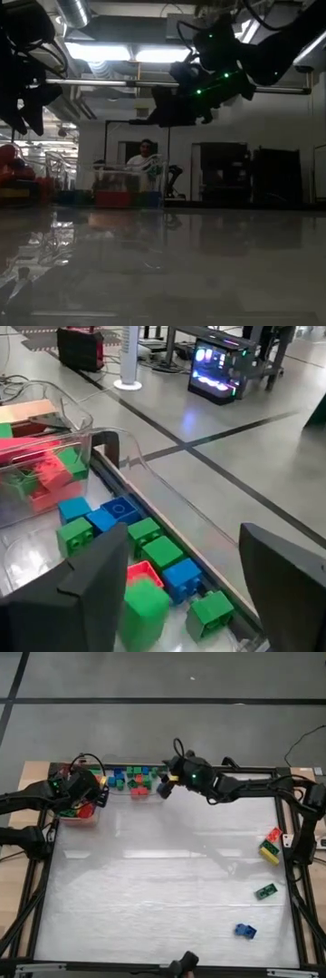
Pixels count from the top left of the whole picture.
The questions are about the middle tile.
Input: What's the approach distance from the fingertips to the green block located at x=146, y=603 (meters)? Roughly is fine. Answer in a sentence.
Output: Measured along the approach axis, the fingertips are short of the green block located at x=146, y=603 by 0.08m.
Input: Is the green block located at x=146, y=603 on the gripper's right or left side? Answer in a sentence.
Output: Horizontally, the green block located at x=146, y=603 is offset from the gripper to the left.
